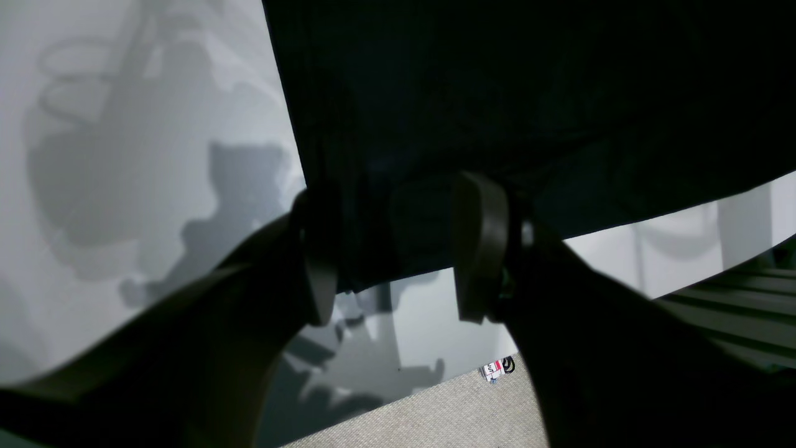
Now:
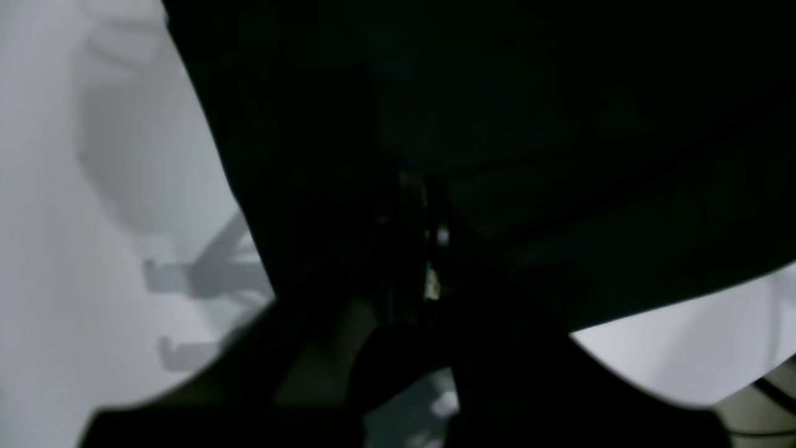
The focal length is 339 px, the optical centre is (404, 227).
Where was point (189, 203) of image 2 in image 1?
[252, 145]
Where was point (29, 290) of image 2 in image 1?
[102, 199]
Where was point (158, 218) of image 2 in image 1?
[226, 153]
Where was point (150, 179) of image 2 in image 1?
[225, 125]
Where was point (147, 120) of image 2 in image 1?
[230, 85]
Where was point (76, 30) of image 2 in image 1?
[186, 19]
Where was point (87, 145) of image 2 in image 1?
[179, 96]
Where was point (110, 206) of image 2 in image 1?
[189, 140]
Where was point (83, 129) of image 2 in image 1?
[177, 84]
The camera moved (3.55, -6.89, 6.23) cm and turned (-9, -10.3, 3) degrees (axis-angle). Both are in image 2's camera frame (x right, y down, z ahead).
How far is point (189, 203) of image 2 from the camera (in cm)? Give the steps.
Same point in image 1: (252, 145)
Lens distortion: small
With the camera's turn undone = (252, 145) rotated by (9, 10.3, -3) degrees = (310, 100)
Shift in x = 310 − 189 = 121 px
Pixels from centre = 310 − 404 = -94 px
Depth = (focal length × move right − pixels from centre × move ahead) / shift = (339 × 3.55 − (-94) × 6.23) / 121 = (1203.45 − (-585.62)) / 121 = 1789.07 / 121 = 14.8 cm
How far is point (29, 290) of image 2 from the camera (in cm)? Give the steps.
Same point in image 1: (102, 199)
Lens distortion: too large to triangulate
Estimated depth ≈ 15.2 cm
